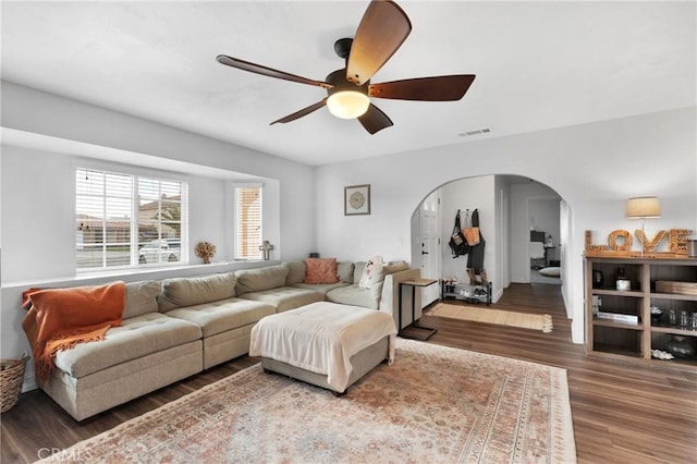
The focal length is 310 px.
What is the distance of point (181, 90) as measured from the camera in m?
2.77

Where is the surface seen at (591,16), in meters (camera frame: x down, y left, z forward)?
(-1.27, -1.44, 1.84)

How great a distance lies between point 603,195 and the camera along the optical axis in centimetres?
362

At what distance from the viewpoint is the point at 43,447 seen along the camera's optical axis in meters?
1.99

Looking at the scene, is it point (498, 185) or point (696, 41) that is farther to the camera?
point (498, 185)

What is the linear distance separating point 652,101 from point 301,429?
4349mm

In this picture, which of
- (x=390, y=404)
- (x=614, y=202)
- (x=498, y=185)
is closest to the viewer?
(x=390, y=404)

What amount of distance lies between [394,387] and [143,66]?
10.7 feet

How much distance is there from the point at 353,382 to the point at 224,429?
106cm

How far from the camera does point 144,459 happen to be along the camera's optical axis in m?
1.88

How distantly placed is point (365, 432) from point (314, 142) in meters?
3.50

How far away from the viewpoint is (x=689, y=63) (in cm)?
238

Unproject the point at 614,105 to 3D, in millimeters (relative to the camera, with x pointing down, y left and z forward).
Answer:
(-1275, -2677, 3143)

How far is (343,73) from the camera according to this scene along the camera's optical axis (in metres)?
1.91

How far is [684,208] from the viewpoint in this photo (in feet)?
10.7

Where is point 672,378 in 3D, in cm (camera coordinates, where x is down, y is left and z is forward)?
(134, -297, 287)

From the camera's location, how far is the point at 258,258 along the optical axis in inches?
209

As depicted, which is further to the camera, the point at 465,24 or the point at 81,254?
the point at 81,254

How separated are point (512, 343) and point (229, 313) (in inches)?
131

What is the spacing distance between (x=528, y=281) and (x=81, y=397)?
28.5 feet

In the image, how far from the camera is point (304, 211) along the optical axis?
18.8 feet

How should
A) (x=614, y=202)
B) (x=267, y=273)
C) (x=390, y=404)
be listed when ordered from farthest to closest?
(x=267, y=273) → (x=614, y=202) → (x=390, y=404)

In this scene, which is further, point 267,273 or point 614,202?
point 267,273
